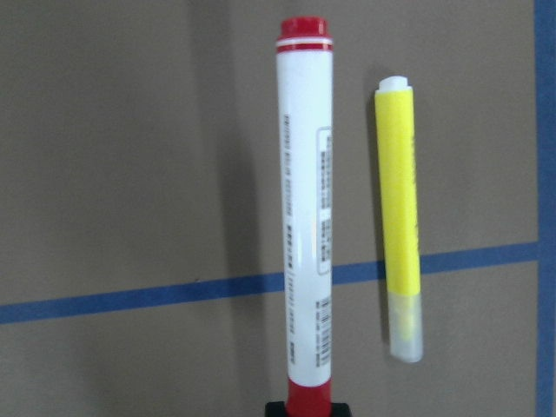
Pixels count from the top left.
How much is the width of the yellow pen near x=400, y=208?
1.5 centimeters

From where this photo was taken, how far away is the red pen near x=304, y=216?
11.2 centimeters

How far is the yellow pen near x=400, y=208 from me, looking through this camera?
18.0 centimeters

If you measured the yellow pen near x=400, y=208 with a tape, what would you get along its longest side?
13.4 centimeters

Compute the norm of the vector from the red pen near x=304, y=216 to the yellow pen near x=400, y=208.
8.3 centimeters

